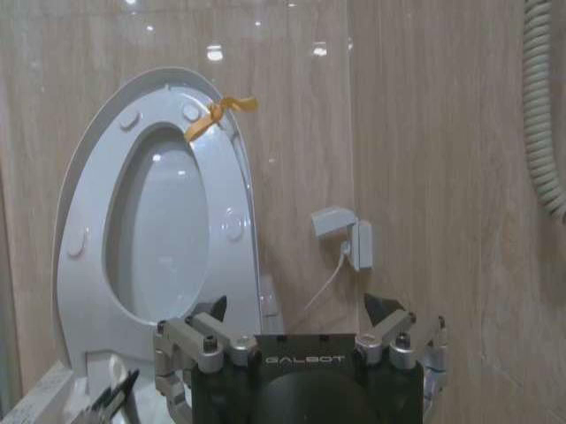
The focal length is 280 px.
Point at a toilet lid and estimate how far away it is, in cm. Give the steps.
Position in the image: (156, 230)
Edge pixels: (56, 224), (252, 210)
Apparent size = √((252 − 56)² + (224 − 210)²) = 196 px
Physical size ≈ 38.0 cm
Depth = focal length × physical size ÷ apparent size = 280 × 38.0 ÷ 196 = 54.3 cm
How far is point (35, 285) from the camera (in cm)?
81.5
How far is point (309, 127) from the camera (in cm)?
84.8
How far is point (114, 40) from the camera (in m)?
0.834
